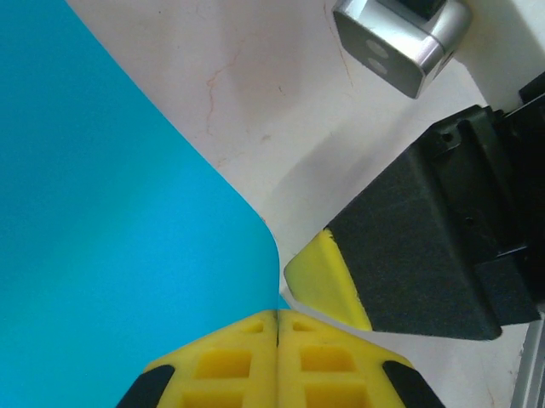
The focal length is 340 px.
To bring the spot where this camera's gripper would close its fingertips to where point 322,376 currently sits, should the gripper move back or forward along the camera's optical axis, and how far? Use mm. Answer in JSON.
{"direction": "back", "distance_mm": 34}

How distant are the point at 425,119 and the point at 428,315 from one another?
202 millimetres

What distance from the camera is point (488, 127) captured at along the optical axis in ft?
0.310

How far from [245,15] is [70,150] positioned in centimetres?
13.1

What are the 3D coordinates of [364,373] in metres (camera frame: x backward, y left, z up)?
(-0.060, -0.017, -0.031)

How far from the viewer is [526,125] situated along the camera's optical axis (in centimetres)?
8.6

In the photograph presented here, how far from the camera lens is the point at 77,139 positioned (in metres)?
0.136

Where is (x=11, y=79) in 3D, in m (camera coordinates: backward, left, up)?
(-0.131, 0.103, 0.049)

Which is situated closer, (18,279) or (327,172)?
(18,279)

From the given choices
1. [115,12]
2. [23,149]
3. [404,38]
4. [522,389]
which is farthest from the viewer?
[522,389]

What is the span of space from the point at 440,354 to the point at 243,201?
148 millimetres

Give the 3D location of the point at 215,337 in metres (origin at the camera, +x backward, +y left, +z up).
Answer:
(-0.075, 0.013, -0.030)

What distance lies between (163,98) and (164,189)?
4.6cm

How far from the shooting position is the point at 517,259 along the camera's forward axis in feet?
0.303

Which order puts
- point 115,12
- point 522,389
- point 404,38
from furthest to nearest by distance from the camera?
point 522,389
point 115,12
point 404,38

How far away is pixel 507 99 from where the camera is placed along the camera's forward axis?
105mm

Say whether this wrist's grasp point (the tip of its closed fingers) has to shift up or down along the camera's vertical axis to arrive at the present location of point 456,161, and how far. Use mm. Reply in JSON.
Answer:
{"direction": "up", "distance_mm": 47}

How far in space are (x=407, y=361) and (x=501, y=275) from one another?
0.161 feet

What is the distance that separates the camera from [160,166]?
0.149 m

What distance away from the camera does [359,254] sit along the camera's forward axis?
103mm

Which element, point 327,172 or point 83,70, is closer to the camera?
point 83,70

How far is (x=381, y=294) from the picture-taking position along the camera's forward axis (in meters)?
0.101

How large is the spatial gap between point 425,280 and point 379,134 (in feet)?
0.494

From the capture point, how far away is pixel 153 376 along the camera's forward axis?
60 millimetres

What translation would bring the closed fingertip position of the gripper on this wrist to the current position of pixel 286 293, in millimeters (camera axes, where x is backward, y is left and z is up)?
(-67, -5, -8)

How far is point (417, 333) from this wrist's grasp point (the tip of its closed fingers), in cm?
4.1
